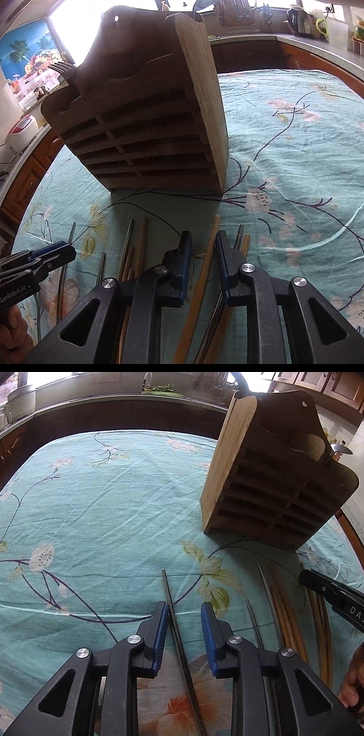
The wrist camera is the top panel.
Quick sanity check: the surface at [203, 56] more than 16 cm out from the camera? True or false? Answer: false
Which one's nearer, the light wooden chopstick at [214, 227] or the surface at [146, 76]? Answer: surface at [146, 76]
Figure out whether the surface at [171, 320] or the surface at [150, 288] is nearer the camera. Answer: surface at [150, 288]
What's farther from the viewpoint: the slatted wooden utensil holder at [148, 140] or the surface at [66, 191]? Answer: surface at [66, 191]
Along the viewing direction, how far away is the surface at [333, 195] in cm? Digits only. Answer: 9.6
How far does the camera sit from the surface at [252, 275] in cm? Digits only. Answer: 6.3
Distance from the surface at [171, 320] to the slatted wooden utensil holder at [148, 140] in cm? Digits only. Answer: 12.1
